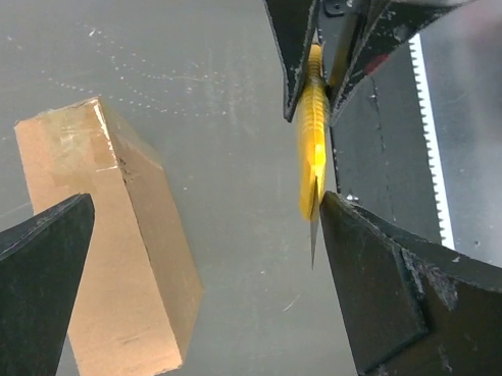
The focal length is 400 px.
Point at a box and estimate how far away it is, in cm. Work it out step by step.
Location: (109, 255)
Endpoints: (77, 103), (153, 375)
Span in pixels = √((153 - 77)² + (375 - 103)²) = 282 px
Actual span ≈ 17.9 cm
Distance from the camera = focal length × actual span / span in pixels = 400 × 17.9 / 282 = 25.4 cm
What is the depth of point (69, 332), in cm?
24.5
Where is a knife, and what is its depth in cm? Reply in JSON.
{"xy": [311, 138], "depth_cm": 14.6}
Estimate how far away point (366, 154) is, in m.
0.51
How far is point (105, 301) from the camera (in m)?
0.25
